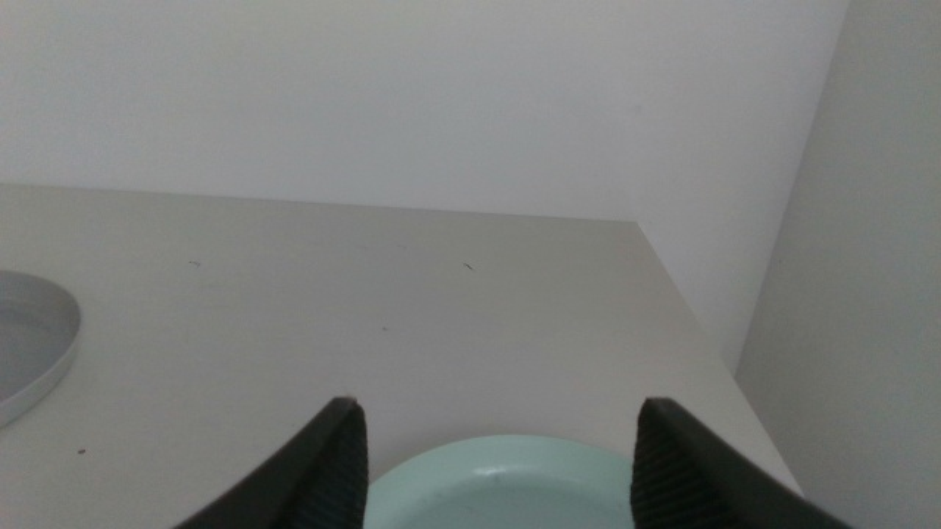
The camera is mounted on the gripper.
approach-axis distance from the gripper tips to the pale mint green bowl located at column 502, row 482	17.2 cm
TCP line-up move for the pale mint green bowl	right: 1.0 cm and down: 14.2 cm
